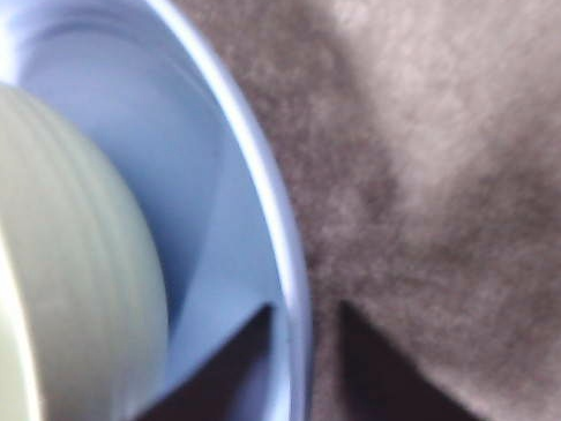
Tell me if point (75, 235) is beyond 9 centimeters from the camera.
yes
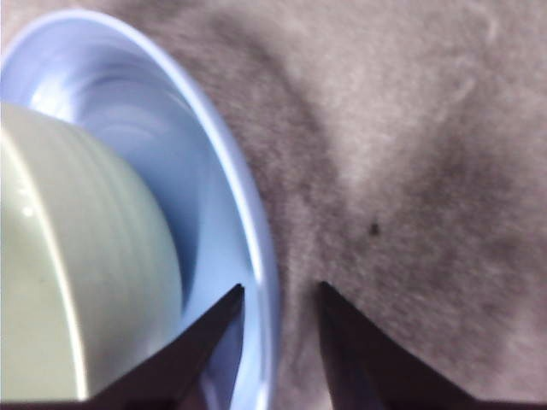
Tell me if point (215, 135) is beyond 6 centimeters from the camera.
yes
